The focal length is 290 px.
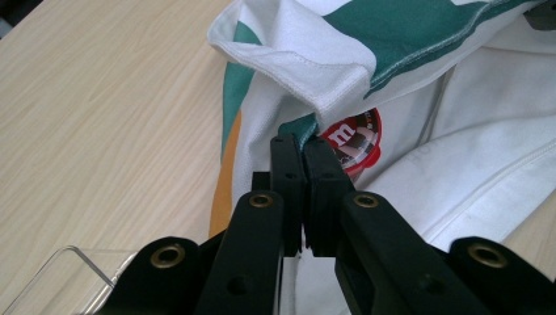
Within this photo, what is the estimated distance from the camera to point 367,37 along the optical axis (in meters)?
0.160

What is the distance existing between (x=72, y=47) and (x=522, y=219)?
1.537 feet

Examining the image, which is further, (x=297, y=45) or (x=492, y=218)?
(x=492, y=218)

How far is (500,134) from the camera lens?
8.68 inches

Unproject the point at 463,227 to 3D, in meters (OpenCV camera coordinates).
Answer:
(0.133, 0.050, 0.202)

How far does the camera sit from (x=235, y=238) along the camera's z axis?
0.062 metres

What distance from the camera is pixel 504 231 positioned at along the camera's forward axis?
19.8 cm

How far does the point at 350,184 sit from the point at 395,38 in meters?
0.114

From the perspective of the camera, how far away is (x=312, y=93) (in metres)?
0.104

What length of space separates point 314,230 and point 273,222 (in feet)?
0.068

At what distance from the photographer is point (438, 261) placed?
5.3cm

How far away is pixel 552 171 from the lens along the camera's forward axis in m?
0.208

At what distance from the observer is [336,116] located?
0.391 feet

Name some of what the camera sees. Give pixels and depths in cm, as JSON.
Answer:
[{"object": "tub", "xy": [357, 141], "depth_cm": 17.4}, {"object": "folded hem", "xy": [328, 99], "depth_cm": 10.4}]

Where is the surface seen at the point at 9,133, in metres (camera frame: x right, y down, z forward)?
(-0.286, -0.026, 0.301)

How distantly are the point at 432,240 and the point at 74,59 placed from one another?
0.405 m

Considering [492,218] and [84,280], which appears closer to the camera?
[492,218]

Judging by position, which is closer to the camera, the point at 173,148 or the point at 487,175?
the point at 487,175
